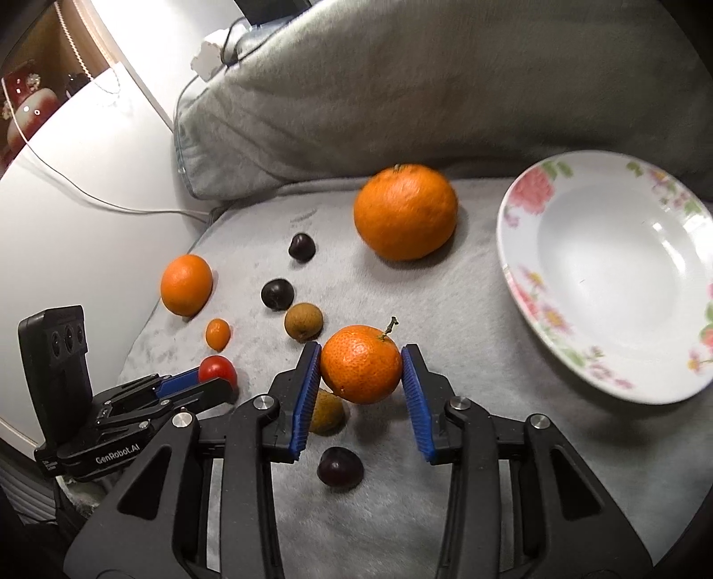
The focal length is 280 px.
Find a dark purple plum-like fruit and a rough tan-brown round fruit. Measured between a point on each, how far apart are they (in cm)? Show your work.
Dark purple plum-like fruit: pixel (340, 469), depth: about 10.8 cm
Rough tan-brown round fruit: pixel (303, 318), depth: about 17.9 cm
Offset in the image plane: about 7.0 cm
Depth offset = 17.9 - 10.8 = 7.1 cm
Total distance = sqrt(offset in the image plane^2 + depth offset^2) = sqrt(7.0^2 + 7.1^2) = 10.0 cm
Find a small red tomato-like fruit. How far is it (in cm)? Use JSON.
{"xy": [216, 366], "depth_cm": 16.8}
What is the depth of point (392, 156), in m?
0.24
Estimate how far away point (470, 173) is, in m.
0.22
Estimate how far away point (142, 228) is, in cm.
34.1
